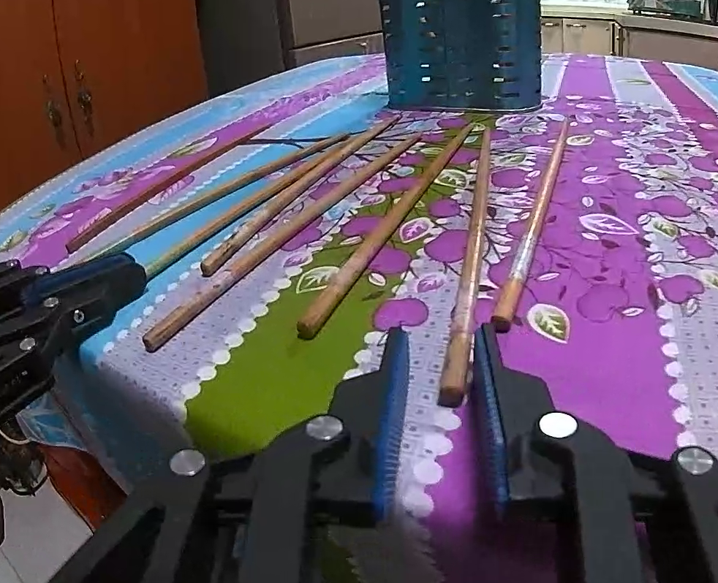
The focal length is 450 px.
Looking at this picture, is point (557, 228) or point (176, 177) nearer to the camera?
point (557, 228)

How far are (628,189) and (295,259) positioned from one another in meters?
0.174

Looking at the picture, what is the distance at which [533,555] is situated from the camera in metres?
0.081

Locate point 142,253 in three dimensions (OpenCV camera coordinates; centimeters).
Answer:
(-12.1, -1.7, 22.9)

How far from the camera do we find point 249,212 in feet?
0.814

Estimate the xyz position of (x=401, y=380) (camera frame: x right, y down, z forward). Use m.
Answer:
(0.010, 0.022, 0.108)

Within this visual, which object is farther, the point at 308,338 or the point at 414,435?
the point at 308,338

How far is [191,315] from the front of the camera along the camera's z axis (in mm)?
173

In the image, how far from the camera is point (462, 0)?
11.71 inches

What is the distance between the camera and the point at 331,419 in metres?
0.085

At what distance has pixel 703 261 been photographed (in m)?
0.143

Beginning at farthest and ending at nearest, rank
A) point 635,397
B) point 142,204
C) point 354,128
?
point 354,128 → point 142,204 → point 635,397

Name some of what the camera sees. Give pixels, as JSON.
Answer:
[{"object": "orange cabinet", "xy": [51, 65]}]

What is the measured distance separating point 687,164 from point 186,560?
11.98 inches

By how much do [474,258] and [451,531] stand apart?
10.9 centimetres

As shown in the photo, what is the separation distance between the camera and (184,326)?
169 mm

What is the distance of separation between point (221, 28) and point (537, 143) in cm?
111.7

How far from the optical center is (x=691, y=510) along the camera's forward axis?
0.164 feet
